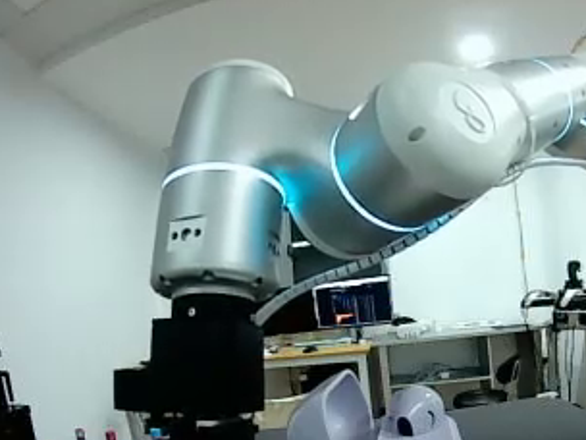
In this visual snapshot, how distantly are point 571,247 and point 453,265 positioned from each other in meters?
0.92

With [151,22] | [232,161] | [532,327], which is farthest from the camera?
[532,327]

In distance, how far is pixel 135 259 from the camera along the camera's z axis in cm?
291.0

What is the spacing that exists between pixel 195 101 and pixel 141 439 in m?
2.53

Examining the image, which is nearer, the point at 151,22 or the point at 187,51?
the point at 151,22

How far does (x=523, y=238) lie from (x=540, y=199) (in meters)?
0.35

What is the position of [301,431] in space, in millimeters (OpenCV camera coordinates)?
(0, 53, 95)

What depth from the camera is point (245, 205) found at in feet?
0.91

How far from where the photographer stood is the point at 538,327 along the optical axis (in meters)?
2.04

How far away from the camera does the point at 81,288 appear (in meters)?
2.28

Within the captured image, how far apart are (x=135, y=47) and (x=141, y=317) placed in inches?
72.10

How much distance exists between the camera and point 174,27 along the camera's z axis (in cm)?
195.0

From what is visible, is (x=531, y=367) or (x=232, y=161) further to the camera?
(x=531, y=367)

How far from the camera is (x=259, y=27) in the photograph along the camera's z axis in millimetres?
2061

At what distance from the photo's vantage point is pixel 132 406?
0.822ft

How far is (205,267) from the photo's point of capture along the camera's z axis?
0.835ft

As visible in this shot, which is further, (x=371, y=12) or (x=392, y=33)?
(x=392, y=33)

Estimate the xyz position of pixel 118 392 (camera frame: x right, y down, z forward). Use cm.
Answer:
(-13.3, 11.0, 25.7)

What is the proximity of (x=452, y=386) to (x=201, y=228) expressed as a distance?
2500 millimetres

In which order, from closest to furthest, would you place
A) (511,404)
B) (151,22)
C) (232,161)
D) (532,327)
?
(232,161), (511,404), (151,22), (532,327)

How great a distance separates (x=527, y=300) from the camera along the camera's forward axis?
211.7cm

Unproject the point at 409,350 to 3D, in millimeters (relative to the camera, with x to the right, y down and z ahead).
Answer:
(776, 873, 2548)

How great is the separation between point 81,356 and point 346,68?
2342mm
